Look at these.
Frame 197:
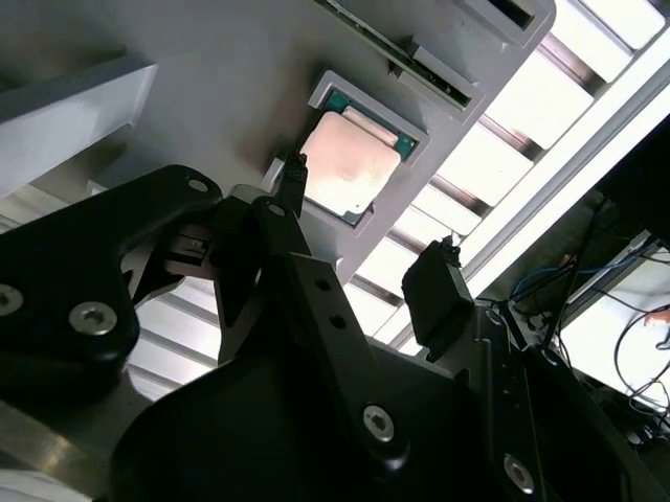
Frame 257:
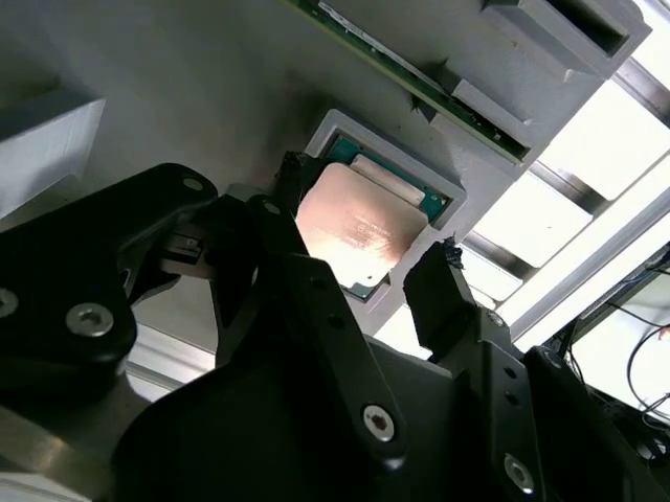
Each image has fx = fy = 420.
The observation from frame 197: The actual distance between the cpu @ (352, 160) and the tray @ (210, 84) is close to 0.075 metres.
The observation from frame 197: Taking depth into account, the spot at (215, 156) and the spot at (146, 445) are 0.179 metres apart.
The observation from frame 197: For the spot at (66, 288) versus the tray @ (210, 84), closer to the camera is the spot at (66, 288).
